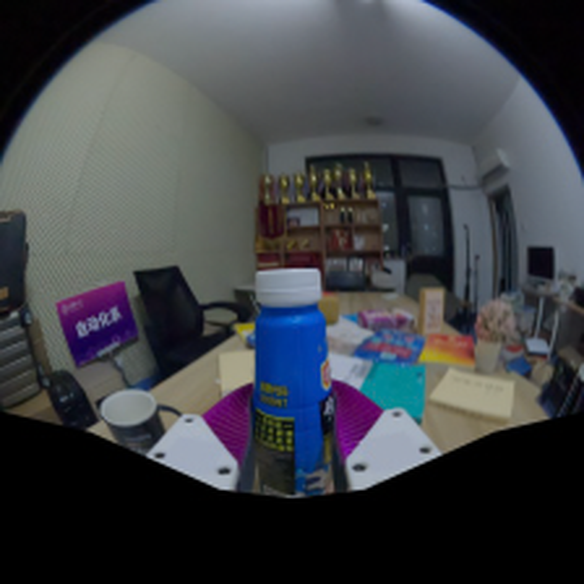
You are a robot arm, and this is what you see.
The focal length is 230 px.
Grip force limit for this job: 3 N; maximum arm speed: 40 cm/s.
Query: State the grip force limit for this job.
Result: 3 N
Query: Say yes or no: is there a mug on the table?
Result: Yes, there is a mug.
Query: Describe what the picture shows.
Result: A fisheye view of an office-like room shows a gripper in front of a cluttered table, with chairs around it and a shelf topped with gold trophies at the back.
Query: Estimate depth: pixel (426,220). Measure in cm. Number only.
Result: 296
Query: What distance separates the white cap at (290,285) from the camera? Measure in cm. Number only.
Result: 10
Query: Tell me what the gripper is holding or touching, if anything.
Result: The gripper is holding a blue bottle with a white cap.
